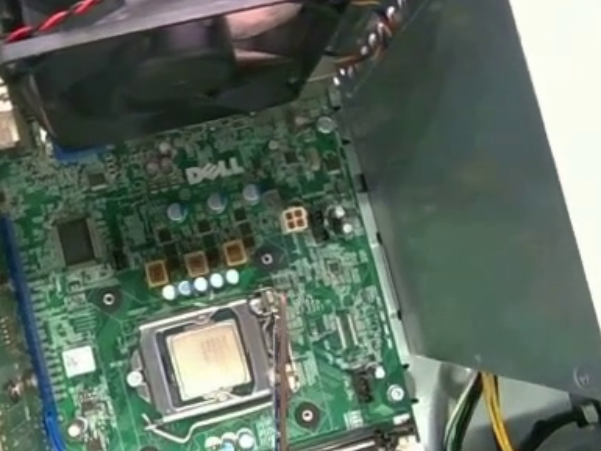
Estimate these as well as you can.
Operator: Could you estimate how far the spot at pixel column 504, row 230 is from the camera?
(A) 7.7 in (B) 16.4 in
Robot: A
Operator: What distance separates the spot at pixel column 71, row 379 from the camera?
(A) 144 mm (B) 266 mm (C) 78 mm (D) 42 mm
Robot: B
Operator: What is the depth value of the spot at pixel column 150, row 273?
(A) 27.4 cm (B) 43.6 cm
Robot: A
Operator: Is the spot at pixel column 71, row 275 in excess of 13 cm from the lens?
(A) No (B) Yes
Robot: B
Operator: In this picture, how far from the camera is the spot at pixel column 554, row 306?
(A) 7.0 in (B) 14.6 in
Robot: A
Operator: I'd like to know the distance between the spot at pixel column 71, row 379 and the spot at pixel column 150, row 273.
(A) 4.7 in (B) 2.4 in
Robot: B
